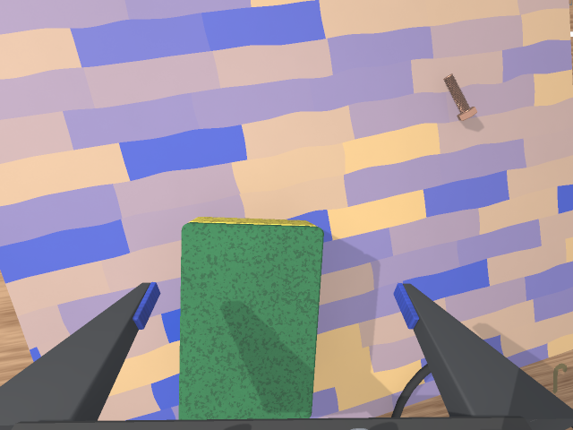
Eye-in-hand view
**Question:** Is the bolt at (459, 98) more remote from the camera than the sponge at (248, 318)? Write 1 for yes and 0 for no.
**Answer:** 1

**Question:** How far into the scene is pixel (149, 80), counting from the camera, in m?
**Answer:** It's about 0.140 m away.

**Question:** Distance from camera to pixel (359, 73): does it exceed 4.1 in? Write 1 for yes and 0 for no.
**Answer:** 1

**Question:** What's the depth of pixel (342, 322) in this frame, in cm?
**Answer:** Its depth is about 17.3 cm.

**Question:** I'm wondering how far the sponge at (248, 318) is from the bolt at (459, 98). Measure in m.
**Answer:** It's about 0.185 m.

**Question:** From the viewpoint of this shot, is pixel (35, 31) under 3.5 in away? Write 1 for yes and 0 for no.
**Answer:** 0

